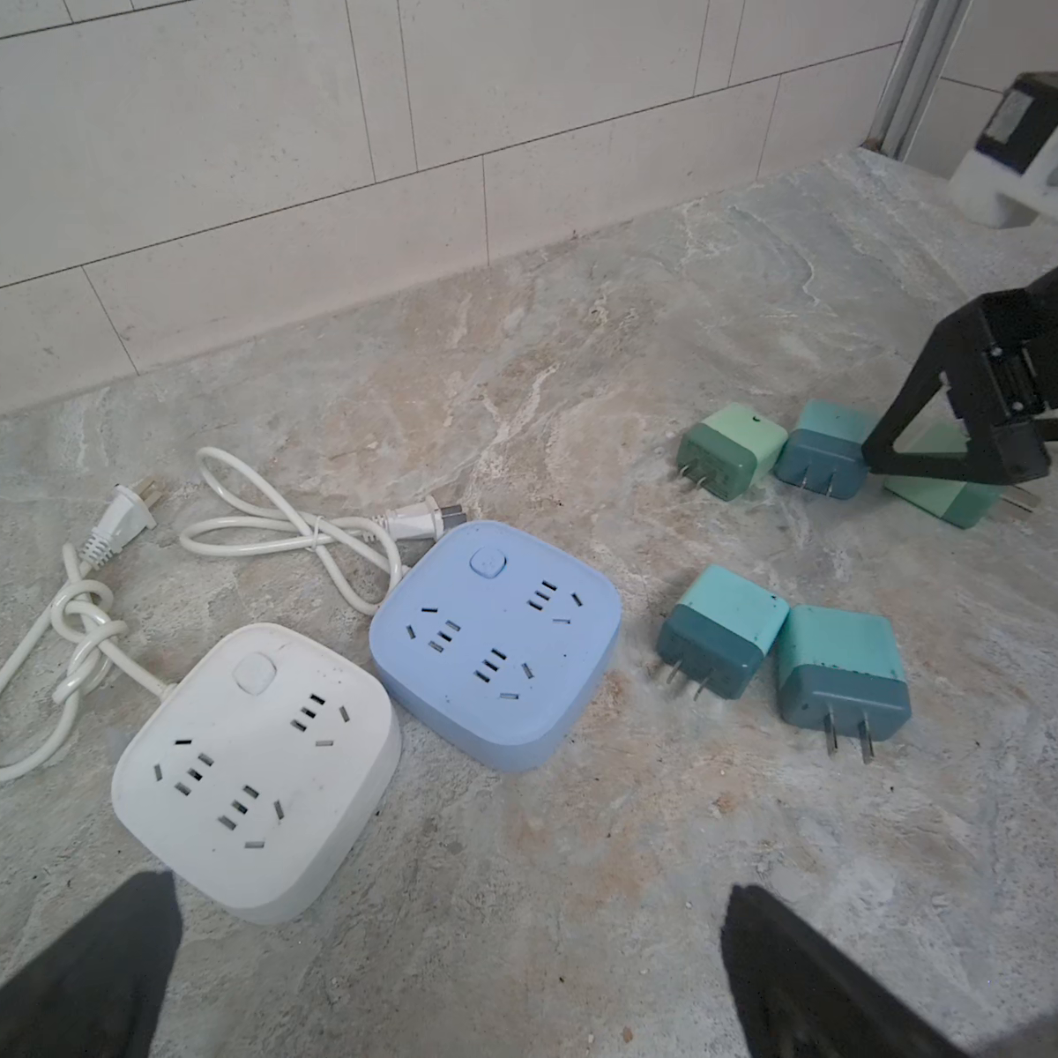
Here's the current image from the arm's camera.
Input: To tow the white socket block at (254, 773) farther from the green plug at (730, 450), which way should the robot drag it, left or right?
Output: Left
Input: With pixel rows counted downward from the top edge, which has the larger row number, the white socket block at (254, 773) or the green plug at (730, 450)?
Output: The white socket block
Input: To start with the rightmost of the two items in the image, which should the arm pick up, the white socket block at (254, 773) or the green plug at (730, 450)?
Output: The green plug
Input: If the photo were read like a map with north at the top, which of the green plug at (730, 450) or the white socket block at (254, 773) would be further south?
Output: The white socket block
